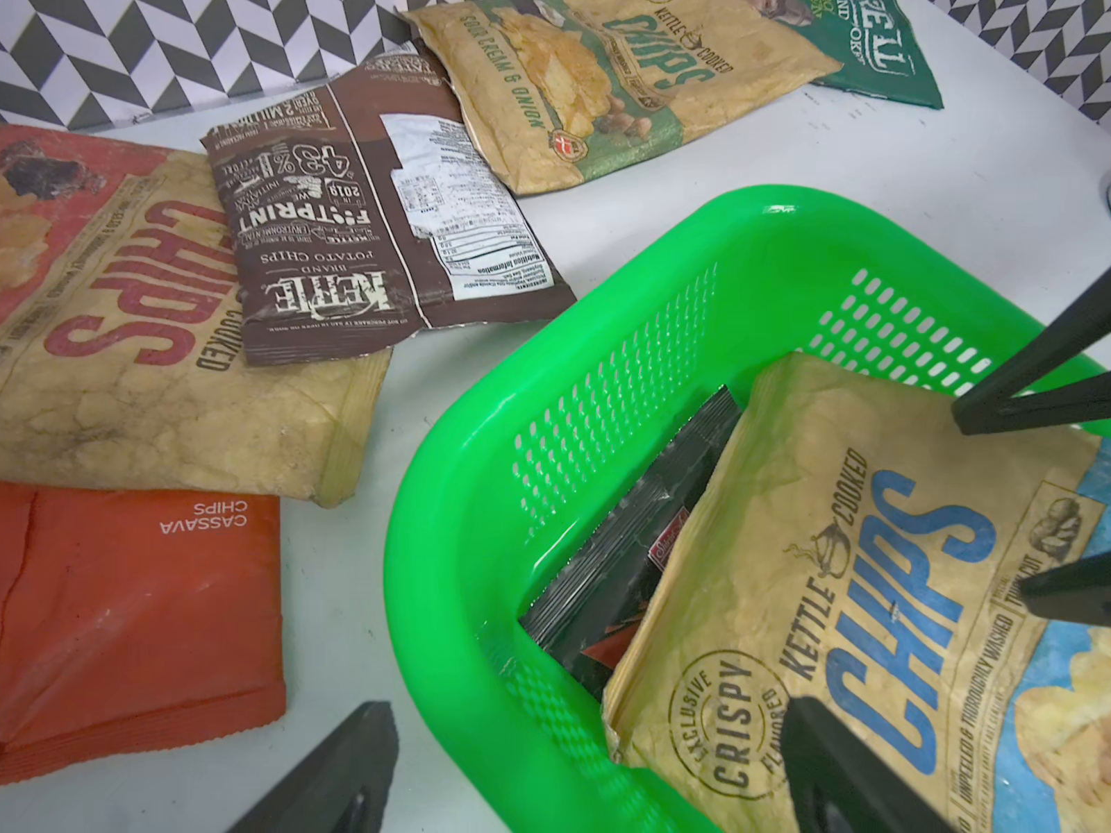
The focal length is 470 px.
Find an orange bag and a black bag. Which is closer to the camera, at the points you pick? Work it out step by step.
Orange bag: pixel (76, 613), depth ~ 17.1 cm
Black bag: pixel (640, 547), depth ~ 22.6 cm
Depths: 17.1 < 22.6
Closer: orange bag
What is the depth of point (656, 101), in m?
0.342
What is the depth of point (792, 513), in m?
0.191
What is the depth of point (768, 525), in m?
0.189
